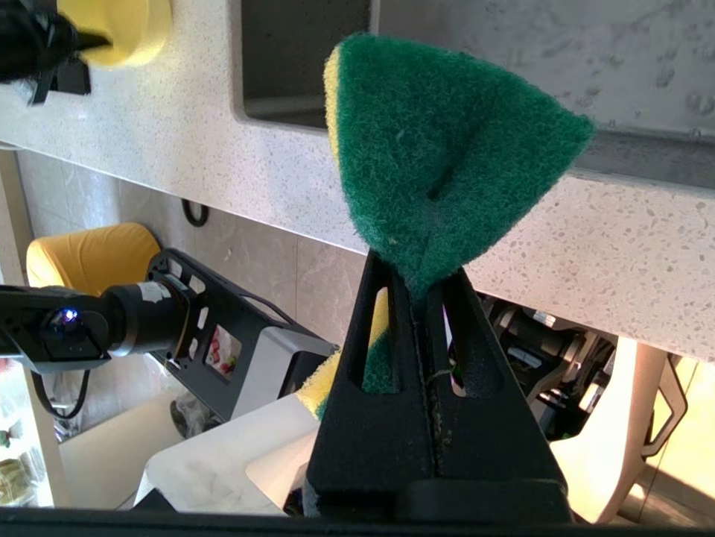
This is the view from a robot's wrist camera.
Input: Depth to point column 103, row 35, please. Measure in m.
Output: 0.513 m
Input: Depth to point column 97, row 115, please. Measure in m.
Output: 0.651 m
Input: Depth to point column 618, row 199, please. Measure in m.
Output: 0.295 m
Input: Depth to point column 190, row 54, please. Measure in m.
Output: 0.503 m
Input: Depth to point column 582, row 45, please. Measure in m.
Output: 0.458 m
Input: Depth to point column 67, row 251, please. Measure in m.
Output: 1.994 m
